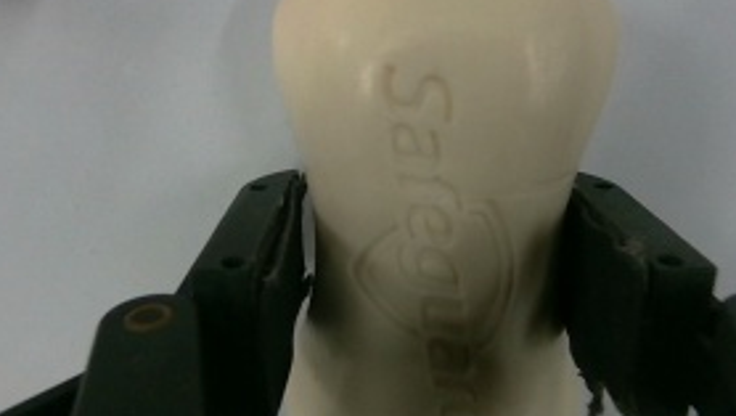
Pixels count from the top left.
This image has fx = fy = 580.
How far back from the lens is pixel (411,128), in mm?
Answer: 75
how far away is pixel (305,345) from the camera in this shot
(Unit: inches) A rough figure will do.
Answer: 4
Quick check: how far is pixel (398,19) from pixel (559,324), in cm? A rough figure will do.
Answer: 5
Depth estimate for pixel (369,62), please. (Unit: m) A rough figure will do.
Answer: 0.07
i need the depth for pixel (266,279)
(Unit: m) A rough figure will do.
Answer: 0.07
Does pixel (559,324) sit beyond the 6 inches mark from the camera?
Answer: No
